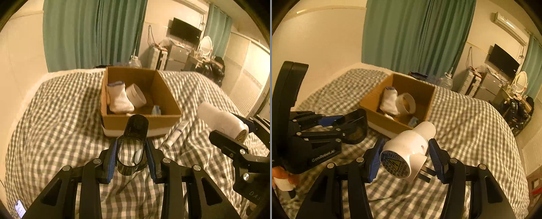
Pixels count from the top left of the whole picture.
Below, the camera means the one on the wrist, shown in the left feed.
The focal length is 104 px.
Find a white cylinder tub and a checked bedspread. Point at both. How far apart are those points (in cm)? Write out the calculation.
White cylinder tub: pixel (136, 96), depth ≈ 30.6 cm
Checked bedspread: pixel (50, 118), depth ≈ 25.4 cm
Difference in the image plane ≈ 27.3 cm
Depth difference = 30.6 - 25.4 = 5.2 cm
Distance = sqrt(difference in the image plane^2 + depth difference^2) = sqrt(27.3^2 + 5.2^2) = 27.8 cm
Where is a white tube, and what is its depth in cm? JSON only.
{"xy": [177, 133], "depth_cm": 29.9}
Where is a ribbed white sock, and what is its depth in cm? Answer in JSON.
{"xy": [118, 99], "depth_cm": 30.4}
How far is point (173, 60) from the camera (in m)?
1.687
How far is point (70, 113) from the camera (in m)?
0.285
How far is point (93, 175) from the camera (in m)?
0.061
